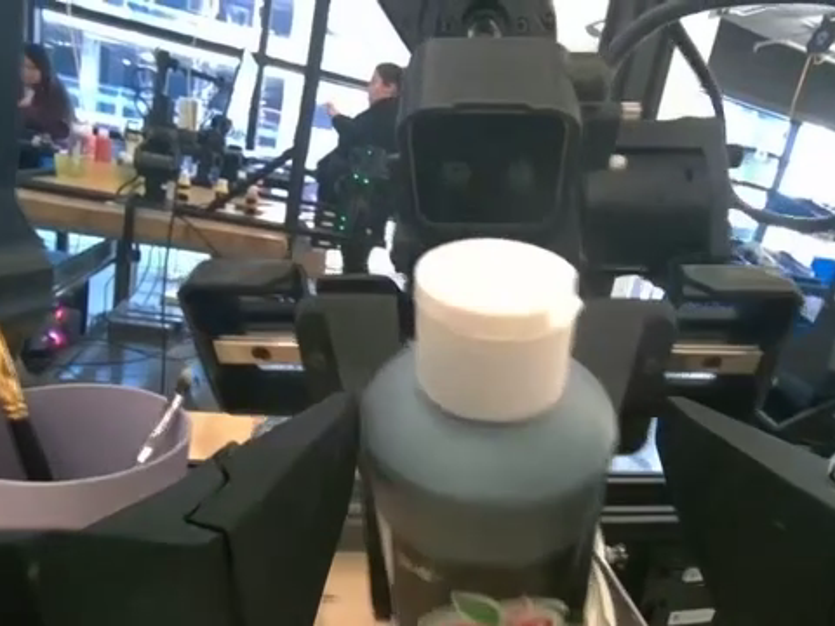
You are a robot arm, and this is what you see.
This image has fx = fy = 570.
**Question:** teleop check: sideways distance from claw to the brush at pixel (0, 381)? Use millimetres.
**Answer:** 181 to the left

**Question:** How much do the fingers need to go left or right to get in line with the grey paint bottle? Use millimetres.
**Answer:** 6 to the left

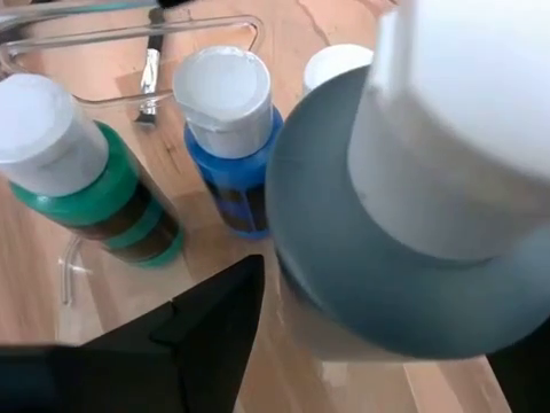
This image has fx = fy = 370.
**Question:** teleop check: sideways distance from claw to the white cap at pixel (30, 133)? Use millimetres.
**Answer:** 84 to the left

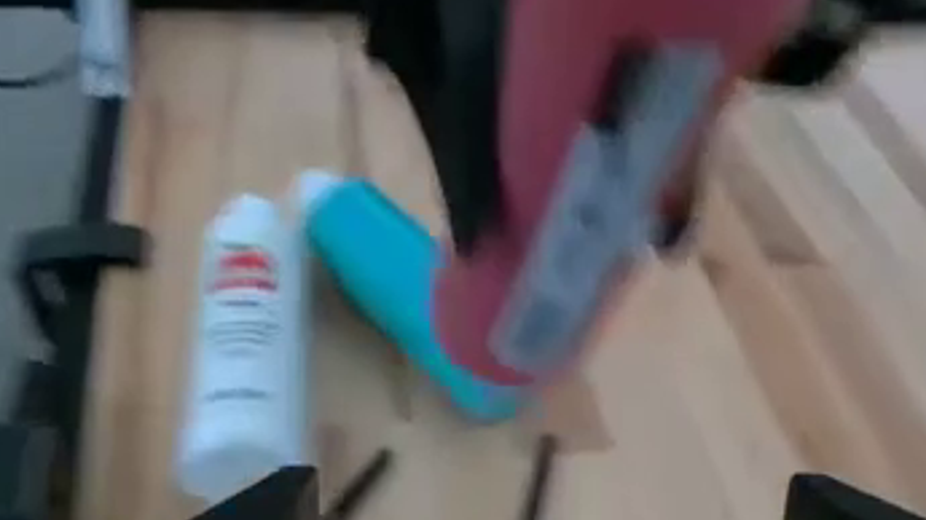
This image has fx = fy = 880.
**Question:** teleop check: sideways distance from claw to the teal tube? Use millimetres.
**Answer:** 58 to the left

